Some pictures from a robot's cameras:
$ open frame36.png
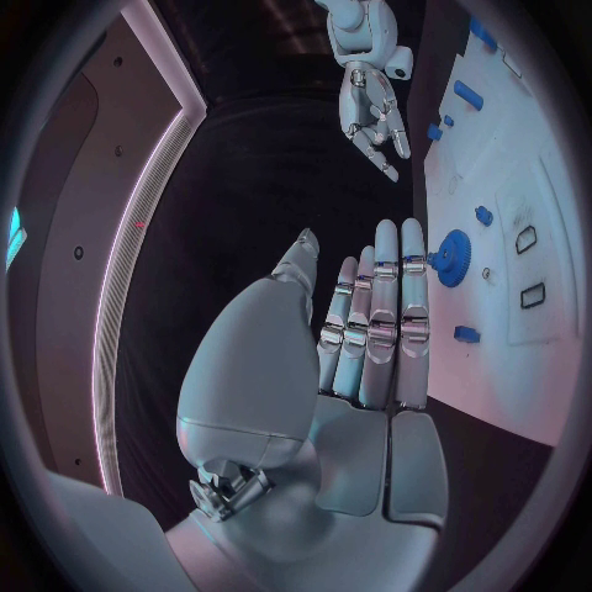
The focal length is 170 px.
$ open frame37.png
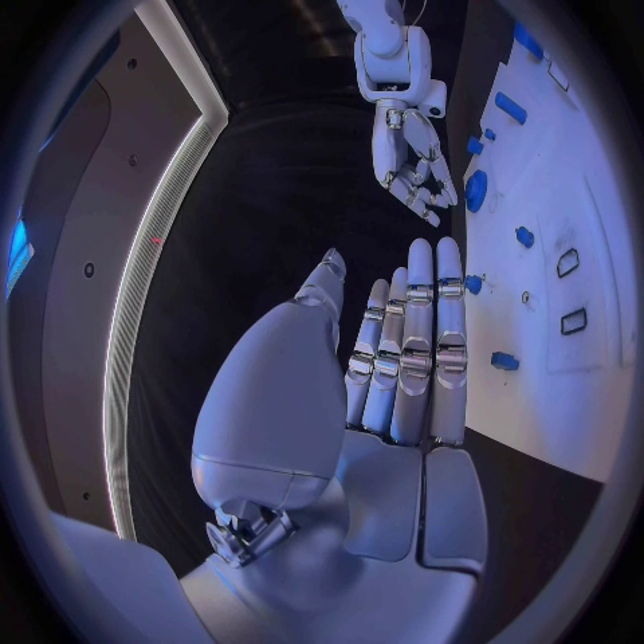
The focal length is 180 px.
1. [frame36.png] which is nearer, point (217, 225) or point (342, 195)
point (342, 195)
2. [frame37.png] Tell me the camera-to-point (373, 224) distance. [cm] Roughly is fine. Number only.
64
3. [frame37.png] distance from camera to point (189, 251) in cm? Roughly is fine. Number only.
84
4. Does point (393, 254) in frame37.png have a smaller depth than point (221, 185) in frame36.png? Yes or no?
Yes.
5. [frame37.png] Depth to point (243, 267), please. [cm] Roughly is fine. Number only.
74
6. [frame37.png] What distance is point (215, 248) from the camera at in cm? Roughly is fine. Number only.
79
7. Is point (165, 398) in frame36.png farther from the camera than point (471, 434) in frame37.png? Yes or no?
Yes.
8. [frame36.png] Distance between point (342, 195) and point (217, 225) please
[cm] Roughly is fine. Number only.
59
